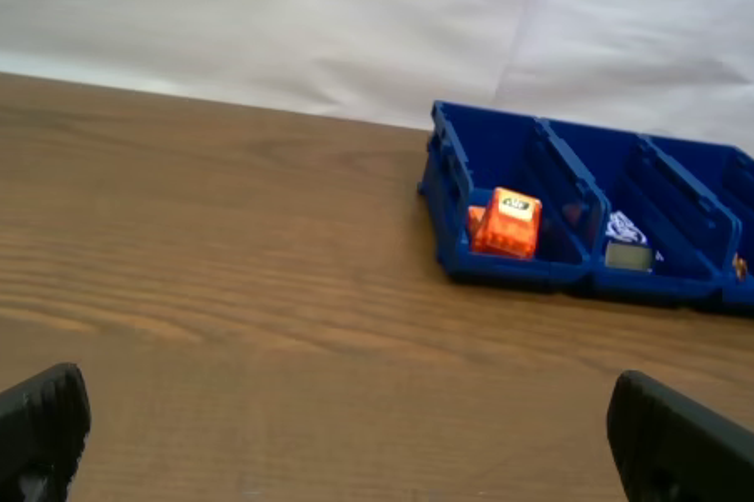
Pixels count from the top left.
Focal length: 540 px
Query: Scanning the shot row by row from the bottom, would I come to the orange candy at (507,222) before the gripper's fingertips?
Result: No.
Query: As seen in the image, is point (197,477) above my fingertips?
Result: No.
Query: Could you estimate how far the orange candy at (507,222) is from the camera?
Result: 15.5 inches.
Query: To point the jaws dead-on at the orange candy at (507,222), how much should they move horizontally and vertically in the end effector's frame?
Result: Right by 4.2 inches; down by 4.5 inches.
